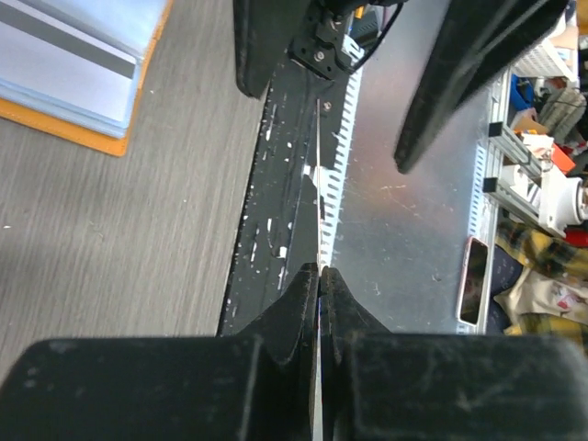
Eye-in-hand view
What depth would a depth sensor at the camera report for point (x=11, y=103)? Answer: 269 millimeters
From where this photo was taken, how far away is point (x=84, y=137)? Answer: 299 millimeters
depth check: point (x=86, y=39) vs point (x=413, y=129), which is farther Answer: Point (x=86, y=39)
Along the viewing direction, how far away is point (x=103, y=211)? Answer: 312 millimeters
Are the camera and point (x=122, y=177) separated by more than 200 millimeters? Answer: Yes
